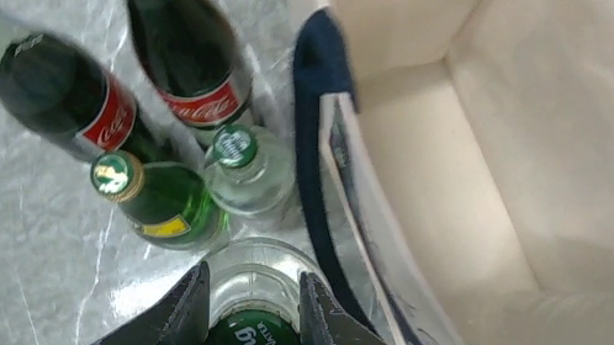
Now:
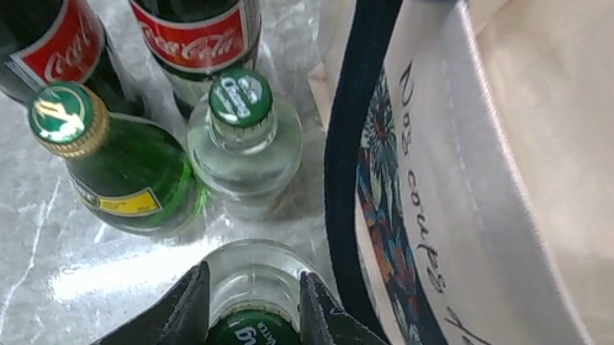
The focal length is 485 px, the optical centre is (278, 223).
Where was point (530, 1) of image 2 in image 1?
[475, 30]
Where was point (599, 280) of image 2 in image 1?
[562, 256]
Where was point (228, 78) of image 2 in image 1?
[225, 133]
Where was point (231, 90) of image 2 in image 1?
[227, 142]
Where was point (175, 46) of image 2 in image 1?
[188, 111]
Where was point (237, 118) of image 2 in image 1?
[233, 162]
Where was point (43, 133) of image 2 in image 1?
[101, 188]
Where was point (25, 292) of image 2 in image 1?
[93, 303]
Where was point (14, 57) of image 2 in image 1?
[77, 134]
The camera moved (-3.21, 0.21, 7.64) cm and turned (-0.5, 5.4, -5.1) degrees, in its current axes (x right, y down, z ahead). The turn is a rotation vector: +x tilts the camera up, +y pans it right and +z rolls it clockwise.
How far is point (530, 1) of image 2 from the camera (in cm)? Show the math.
In image 1: (475, 30)
Lens distortion: small
Corrected for the turn = (475, 30) rotated by (0.5, -5.4, 5.1) degrees = (440, 48)
Parallax in x = 440 − 530 = -90 px
Pixels from centre = 440 − 278 = 162 px
Depth = (focal length × move right − pixels from centre × move ahead) / parallax = (485 × (-3.21) − 162 × 7.64) / (-90) = (-1556.85 − 1237.68) / (-90) = -2794.53 / (-90) = 31.1 cm
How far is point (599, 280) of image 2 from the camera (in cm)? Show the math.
In image 1: (562, 256)
Lens distortion: small
Corrected for the turn = (562, 256) rotated by (0.5, -5.4, 5.1) degrees = (500, 272)
Parallax in x = 500 − 599 = -99 px
Pixels from centre = 500 − 278 = 222 px
Depth = (focal length × move right − pixels from centre × move ahead) / parallax = (485 × (-3.21) − 222 × 7.64) / (-99) = (-1556.85 − 1696.08) / (-99) = -3252.93 / (-99) = 32.9 cm
